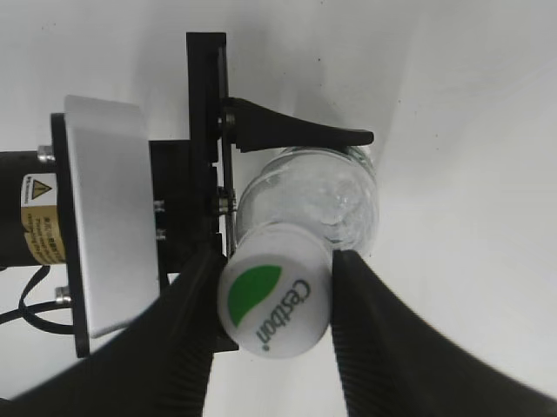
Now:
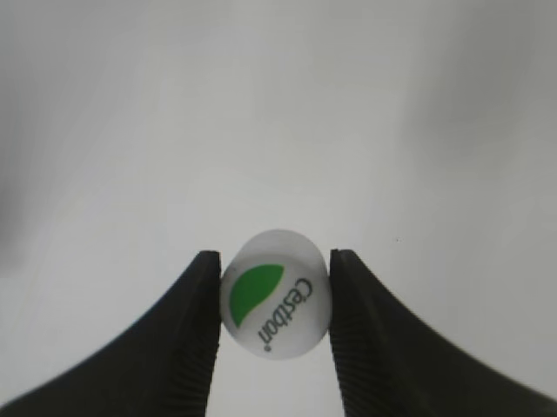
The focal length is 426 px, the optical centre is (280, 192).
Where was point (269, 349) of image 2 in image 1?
moved
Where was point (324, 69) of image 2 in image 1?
out of view
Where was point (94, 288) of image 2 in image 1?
[517, 215]
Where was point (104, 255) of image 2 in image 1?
[537, 186]
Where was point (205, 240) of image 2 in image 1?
out of view
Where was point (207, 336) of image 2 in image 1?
on the gripper
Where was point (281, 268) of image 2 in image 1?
moved
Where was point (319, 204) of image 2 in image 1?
out of view
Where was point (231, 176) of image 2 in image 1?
out of view
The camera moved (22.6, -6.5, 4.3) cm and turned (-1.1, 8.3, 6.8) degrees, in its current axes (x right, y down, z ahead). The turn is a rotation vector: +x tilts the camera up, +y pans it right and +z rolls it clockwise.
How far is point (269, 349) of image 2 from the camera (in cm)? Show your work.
Match in image 1: it moved, so can't triangulate
Estimated depth: about 11.5 cm
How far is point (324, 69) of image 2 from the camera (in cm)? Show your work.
Match in image 1: out of view, so can't triangulate
Estimated depth: about 22.5 cm
